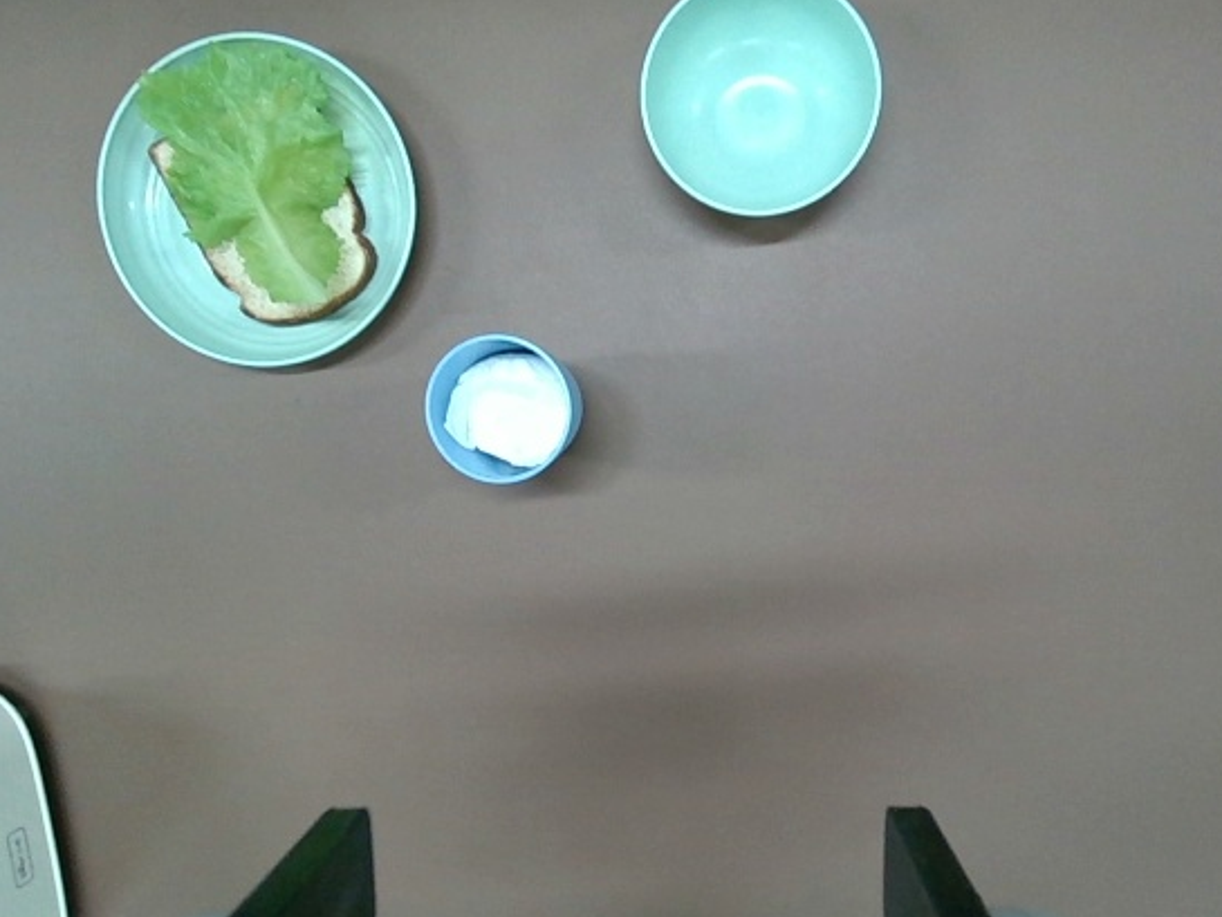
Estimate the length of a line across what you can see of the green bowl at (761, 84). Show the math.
True size ~ 13.5 cm
Edge pixels: (642, 91), (880, 91)
Apparent size = 880 - 642 = 238 px
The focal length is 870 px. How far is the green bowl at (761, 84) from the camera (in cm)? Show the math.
Distance from the camera = focal length * true size / apparent size = 870 * 13.5 / 238 = 49.3 cm
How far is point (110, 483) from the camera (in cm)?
57.9
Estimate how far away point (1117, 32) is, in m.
0.52
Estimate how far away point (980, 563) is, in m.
0.56
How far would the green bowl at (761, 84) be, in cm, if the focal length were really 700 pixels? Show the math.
Distance from the camera = focal length * true size / apparent size = 700 * 13.5 / 238 = 39.7 cm
